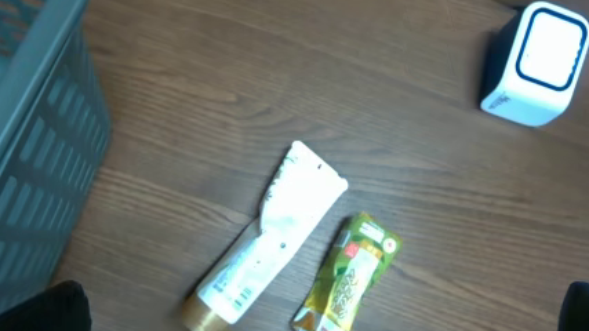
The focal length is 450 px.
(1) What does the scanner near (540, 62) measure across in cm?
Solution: 10.9 cm.
